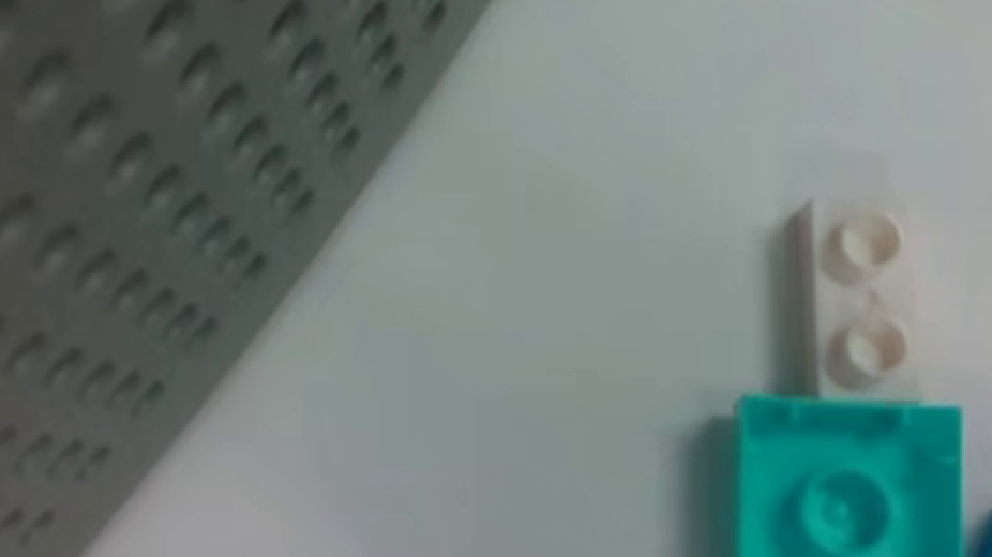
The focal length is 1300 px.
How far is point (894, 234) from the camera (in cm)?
19.6
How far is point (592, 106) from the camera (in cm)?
21.0
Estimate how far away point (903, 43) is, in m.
0.211
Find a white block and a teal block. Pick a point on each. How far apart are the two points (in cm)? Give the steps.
White block: pixel (855, 318), depth ≈ 19.6 cm
Teal block: pixel (832, 510), depth ≈ 19.4 cm
Offset across the image ≈ 2.9 cm
Depth offset = 19.6 - 19.4 = 0.2 cm
Straight-line distance = √(offset across the image² + depth offset²) = √(2.9² + 0.2²) = 2.9 cm
